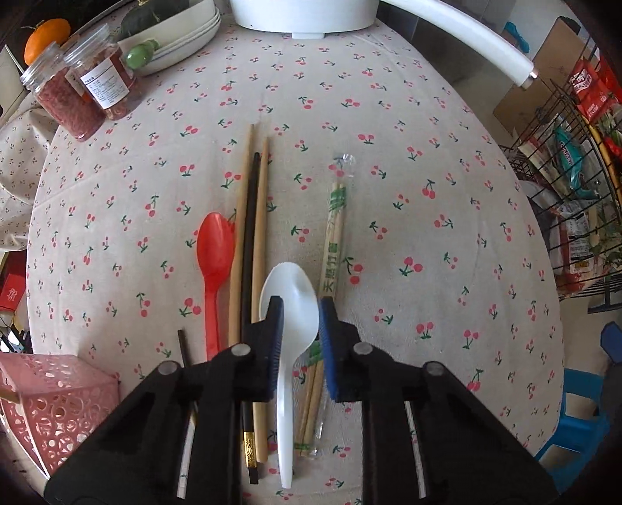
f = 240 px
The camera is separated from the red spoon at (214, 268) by 6 inches.
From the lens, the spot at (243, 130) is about 7 inches away.
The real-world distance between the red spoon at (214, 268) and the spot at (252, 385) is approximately 4 inches.
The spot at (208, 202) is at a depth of 6 inches.
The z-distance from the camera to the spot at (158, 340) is 5 inches.
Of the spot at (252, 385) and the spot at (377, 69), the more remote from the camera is the spot at (377, 69).
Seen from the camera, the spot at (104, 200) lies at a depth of 7 inches.
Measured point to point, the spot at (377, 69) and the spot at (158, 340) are 13 inches apart.
